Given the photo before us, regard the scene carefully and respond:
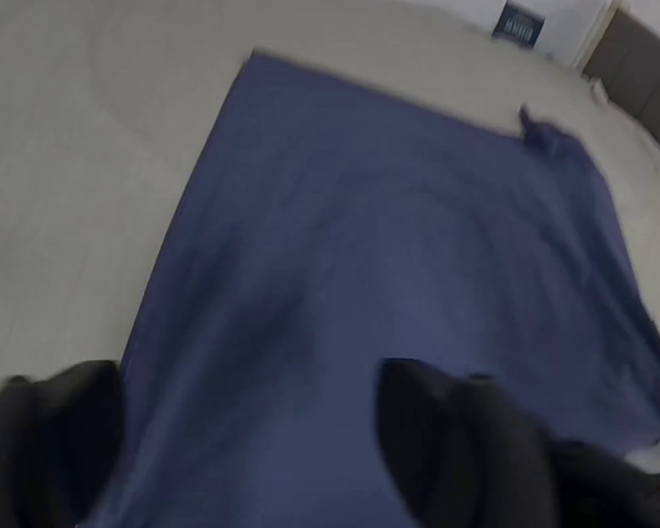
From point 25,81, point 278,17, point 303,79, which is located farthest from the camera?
point 278,17

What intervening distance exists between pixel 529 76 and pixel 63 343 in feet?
3.269

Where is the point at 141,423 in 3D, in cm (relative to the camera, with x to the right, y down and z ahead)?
(-10.3, 9.8, 19.2)

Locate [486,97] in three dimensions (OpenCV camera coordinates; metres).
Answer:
(0.282, -0.270, 0.583)

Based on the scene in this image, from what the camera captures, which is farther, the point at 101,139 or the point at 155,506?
the point at 101,139

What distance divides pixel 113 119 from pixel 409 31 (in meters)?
0.644

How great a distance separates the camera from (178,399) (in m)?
0.207

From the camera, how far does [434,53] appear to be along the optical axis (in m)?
0.637

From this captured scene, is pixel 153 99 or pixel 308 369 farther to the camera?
pixel 153 99

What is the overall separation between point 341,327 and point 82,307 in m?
0.179

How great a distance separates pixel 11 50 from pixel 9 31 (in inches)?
2.69

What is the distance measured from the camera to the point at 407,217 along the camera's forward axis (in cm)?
35.3

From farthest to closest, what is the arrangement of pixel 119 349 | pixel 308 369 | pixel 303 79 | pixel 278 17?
pixel 278 17 > pixel 303 79 > pixel 308 369 > pixel 119 349

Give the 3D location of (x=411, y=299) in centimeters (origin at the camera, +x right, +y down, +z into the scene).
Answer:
(6.6, 3.0, 30.6)

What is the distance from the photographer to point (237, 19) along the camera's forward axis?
0.485m

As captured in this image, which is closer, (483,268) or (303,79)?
(483,268)

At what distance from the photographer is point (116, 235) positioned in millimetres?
246

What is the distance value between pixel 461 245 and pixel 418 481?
29.9 centimetres

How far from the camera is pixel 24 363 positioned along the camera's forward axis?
17.7 cm

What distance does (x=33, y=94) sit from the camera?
0.277m

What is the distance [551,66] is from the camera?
946mm

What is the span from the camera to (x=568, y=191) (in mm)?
479

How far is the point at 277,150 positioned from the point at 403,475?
0.306 metres
